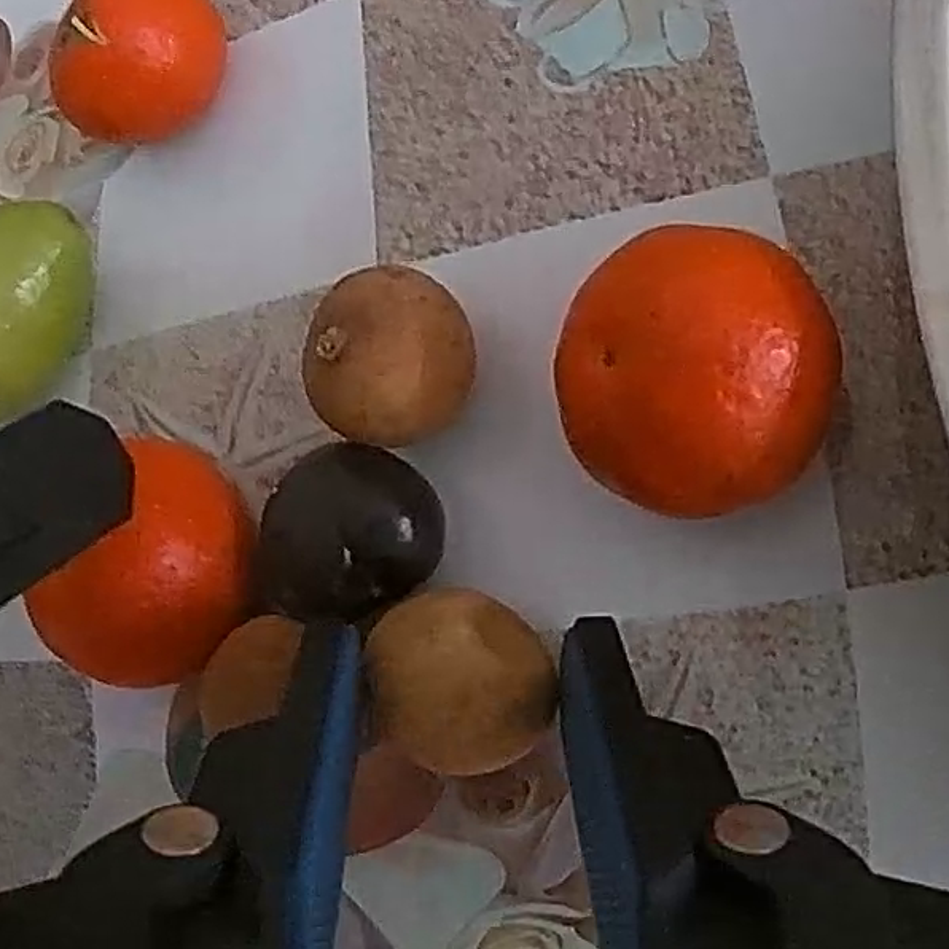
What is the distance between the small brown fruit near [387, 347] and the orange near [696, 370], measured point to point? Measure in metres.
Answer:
I get 0.045 m.
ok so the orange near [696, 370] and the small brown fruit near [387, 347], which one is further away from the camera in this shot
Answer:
Probably the small brown fruit.
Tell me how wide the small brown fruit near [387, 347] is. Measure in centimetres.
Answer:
2.4 cm
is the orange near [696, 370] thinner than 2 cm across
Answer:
no
